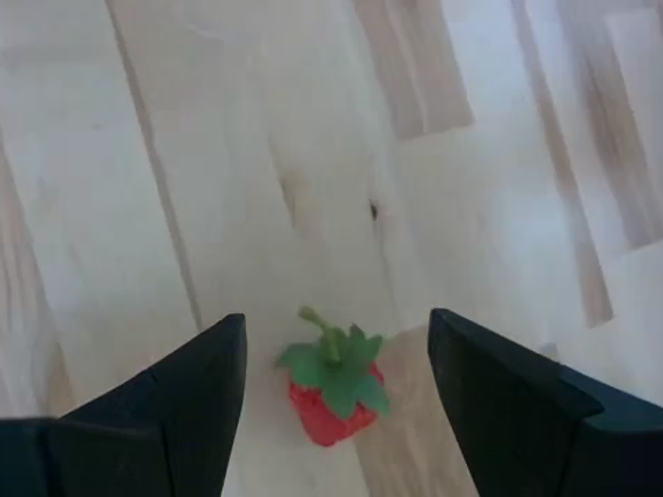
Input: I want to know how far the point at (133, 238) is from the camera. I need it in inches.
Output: Looks like 5.9 inches.
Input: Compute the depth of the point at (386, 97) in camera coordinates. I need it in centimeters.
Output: I'd estimate 18.4 centimeters.
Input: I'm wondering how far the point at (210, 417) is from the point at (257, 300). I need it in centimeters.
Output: It's about 8.7 centimeters.
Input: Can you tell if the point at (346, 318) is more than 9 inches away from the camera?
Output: no
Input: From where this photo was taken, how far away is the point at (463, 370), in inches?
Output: 3.5 inches.
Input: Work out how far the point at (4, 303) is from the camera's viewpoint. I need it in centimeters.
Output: 13.5 centimeters or so.
